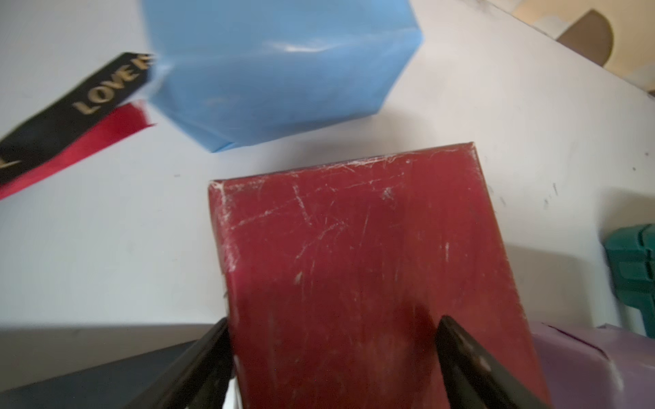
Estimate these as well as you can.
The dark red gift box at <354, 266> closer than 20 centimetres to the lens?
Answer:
yes
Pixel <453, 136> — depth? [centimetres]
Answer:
Approximately 23.3 centimetres.
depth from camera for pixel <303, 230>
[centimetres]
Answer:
About 8.5 centimetres.
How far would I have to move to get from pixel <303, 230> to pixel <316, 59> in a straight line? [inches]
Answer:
Around 3.2 inches, point to point.
